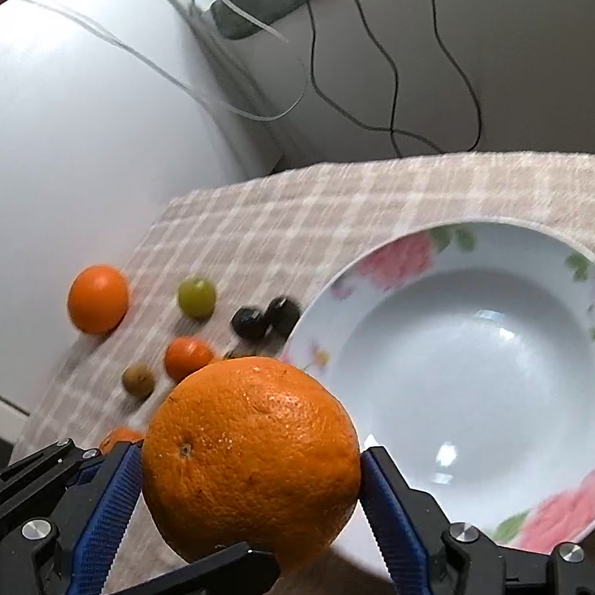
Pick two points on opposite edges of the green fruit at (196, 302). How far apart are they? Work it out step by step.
Actual size ≈ 3.5 cm
Edge pixels: (196, 276), (196, 319)
Size in the image = 319 - 276 = 43 px
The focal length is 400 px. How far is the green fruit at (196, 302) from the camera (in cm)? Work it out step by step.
Distance = focal length × actual size / size in the image = 400 × 3.5 / 43 = 32.6 cm
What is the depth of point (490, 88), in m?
0.38
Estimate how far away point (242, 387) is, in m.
0.11
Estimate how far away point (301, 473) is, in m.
0.10
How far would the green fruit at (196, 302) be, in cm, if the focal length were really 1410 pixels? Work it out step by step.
Distance = focal length × actual size / size in the image = 1410 × 3.5 / 43 = 114.8 cm
